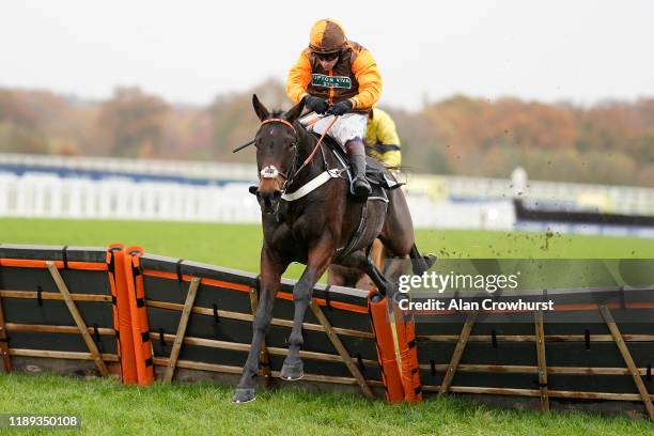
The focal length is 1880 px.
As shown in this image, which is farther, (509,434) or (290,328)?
(290,328)

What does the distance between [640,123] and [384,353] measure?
47023 mm

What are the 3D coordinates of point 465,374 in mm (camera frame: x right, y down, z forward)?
(1061, 1200, 14445)

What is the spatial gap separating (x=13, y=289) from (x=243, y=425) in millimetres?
4010

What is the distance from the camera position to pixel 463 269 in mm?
16031

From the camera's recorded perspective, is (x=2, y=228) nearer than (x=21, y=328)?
No

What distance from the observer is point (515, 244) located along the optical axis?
44.7m

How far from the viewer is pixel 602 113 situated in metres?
72.9

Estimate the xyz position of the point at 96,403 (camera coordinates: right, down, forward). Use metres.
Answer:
(-1.72, 1.39, 14.09)

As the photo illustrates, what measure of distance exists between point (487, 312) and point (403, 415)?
976mm

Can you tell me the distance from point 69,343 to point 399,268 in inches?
176

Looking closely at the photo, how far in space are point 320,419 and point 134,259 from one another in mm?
2661

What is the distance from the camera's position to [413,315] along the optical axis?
1434cm

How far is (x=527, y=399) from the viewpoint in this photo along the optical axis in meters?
14.2

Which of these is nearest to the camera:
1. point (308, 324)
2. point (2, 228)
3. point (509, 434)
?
point (509, 434)

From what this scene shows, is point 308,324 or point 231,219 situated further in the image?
point 231,219

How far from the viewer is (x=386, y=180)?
17.4 metres

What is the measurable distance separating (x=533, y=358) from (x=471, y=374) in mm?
740

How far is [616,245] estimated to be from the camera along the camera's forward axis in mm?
48344

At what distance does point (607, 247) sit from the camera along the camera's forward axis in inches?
1791

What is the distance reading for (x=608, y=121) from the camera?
7269 centimetres

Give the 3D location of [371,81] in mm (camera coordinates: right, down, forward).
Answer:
(385, -1184, 16375)

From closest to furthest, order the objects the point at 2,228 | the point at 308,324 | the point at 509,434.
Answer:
the point at 509,434, the point at 308,324, the point at 2,228
